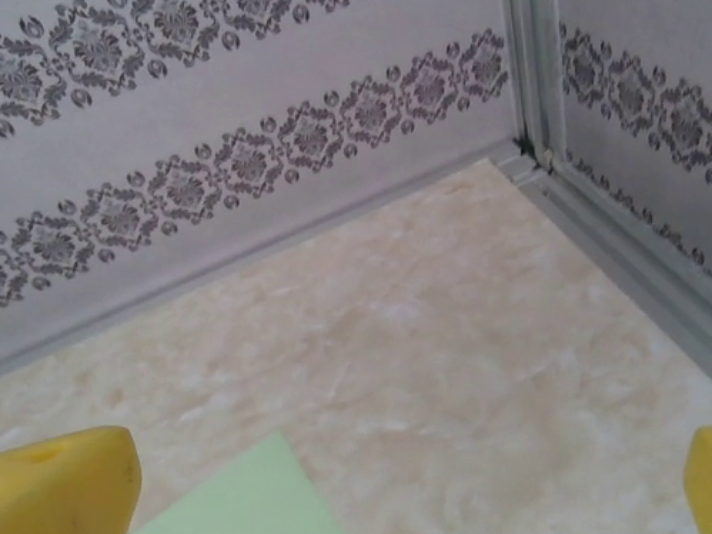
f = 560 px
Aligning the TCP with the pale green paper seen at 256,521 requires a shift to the left.
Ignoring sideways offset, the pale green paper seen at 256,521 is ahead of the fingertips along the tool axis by 6.2 in.
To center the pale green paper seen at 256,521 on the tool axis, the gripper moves 3.6 in left and 8.8 in down.
